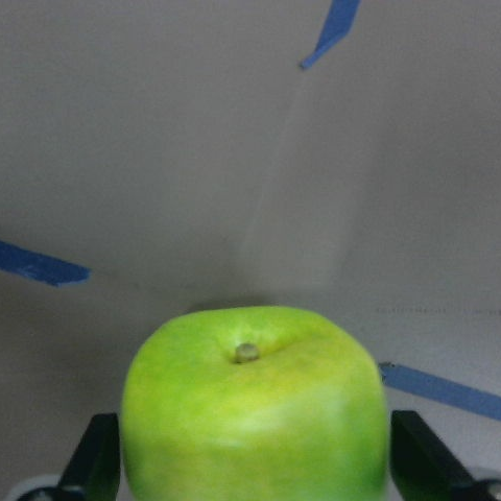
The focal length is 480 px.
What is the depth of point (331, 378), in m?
0.134
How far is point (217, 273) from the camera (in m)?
0.183
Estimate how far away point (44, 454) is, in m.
0.183
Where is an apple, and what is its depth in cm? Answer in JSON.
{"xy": [254, 408], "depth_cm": 12.6}
